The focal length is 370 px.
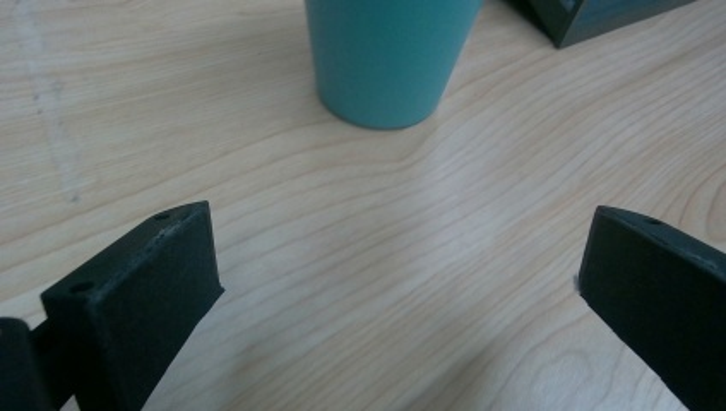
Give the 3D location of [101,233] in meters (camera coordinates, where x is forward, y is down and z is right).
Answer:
(0.125, 0.009, -0.088)

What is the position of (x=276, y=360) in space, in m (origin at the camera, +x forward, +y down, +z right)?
(0.109, 0.045, -0.025)

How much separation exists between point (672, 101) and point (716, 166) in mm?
44

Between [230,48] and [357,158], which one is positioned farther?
[230,48]

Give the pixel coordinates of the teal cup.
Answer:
[387,59]

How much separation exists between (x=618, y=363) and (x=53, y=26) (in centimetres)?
28.7

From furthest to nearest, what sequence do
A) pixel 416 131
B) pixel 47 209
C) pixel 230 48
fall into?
pixel 230 48
pixel 416 131
pixel 47 209

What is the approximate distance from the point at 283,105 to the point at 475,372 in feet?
0.43

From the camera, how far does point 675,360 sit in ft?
0.21

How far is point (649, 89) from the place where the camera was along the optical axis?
19.8cm

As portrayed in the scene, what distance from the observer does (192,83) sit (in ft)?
0.56

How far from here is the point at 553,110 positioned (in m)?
0.18

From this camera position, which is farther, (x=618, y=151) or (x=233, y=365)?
(x=618, y=151)

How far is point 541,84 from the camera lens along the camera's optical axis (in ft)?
0.63

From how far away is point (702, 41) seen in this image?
0.23 metres

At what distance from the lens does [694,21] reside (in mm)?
246

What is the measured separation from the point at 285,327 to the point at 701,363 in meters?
0.10

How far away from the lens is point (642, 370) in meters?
0.12
